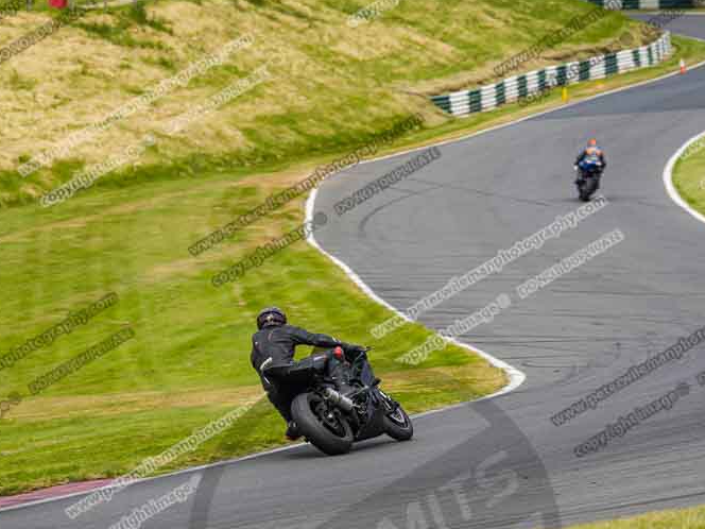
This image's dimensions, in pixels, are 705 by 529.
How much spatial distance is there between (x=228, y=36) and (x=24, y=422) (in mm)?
35780

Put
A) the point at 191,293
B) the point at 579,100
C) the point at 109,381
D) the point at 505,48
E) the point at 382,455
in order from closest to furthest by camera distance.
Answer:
the point at 382,455
the point at 109,381
the point at 191,293
the point at 579,100
the point at 505,48

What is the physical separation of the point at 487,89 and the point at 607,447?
132 ft

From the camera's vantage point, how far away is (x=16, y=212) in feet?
117

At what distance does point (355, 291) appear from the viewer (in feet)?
79.2

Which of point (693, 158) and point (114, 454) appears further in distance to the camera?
point (693, 158)

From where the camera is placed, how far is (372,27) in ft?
189

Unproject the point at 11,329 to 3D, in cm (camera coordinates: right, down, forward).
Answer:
(-646, 123, 2366)

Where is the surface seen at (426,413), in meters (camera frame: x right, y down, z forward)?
(0.87, 1.76, 14.68)

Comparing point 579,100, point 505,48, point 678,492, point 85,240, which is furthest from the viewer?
point 505,48

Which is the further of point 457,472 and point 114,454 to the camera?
point 114,454

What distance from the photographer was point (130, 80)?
4654cm

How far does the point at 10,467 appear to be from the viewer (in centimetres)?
1397

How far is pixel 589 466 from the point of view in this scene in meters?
10.8

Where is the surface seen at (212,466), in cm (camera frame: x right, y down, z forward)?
(-142, 205, 1265)

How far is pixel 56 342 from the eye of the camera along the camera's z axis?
22872 mm

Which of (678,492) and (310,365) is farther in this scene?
(310,365)

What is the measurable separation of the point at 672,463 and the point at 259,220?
22.6 metres

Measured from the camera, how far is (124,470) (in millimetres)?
13132

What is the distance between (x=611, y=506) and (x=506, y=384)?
643 centimetres

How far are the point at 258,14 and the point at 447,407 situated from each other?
41.6 m

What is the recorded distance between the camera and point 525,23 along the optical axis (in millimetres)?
62309

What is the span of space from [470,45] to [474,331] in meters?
40.1
